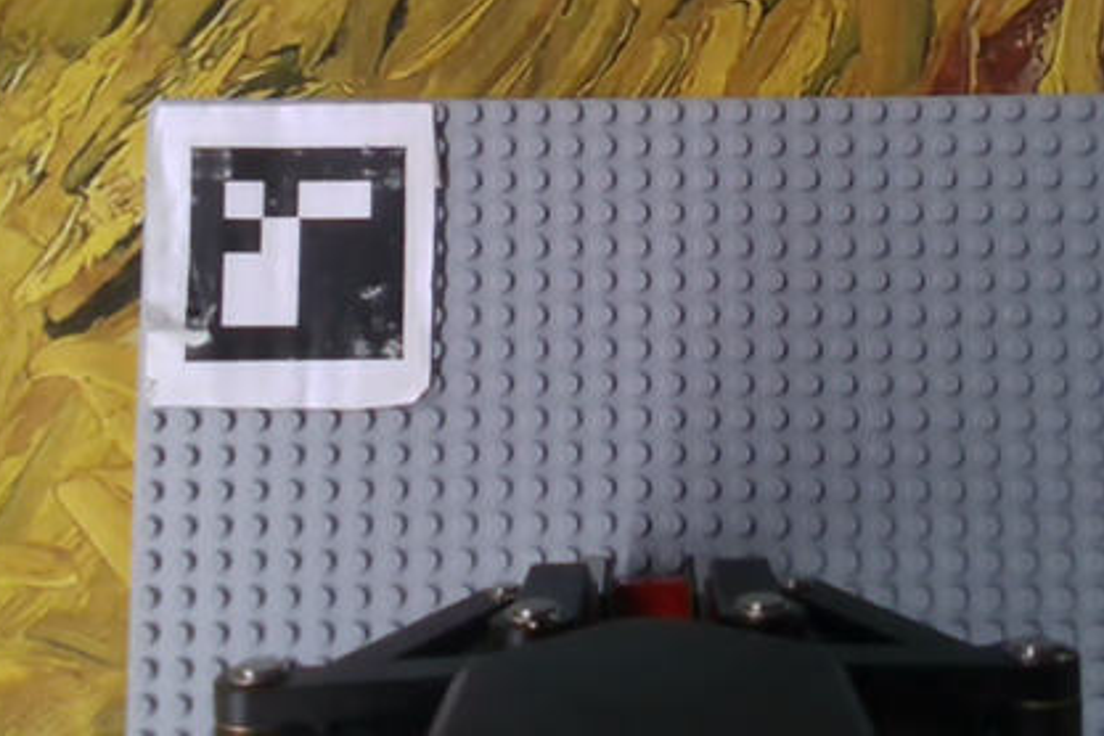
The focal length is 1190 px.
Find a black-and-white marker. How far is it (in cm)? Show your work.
Pixel: (287, 194)
Edges: (288, 104), (288, 406)
Size in the image = 406 − 104 = 302 px
True size ≈ 7.0 cm
Distance from the camera = focal length × true size ÷ size in the image = 1190 × 7.0 ÷ 302 = 27.6 cm
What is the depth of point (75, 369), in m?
0.279
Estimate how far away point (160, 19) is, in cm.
28.5
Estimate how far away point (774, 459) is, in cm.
27.3
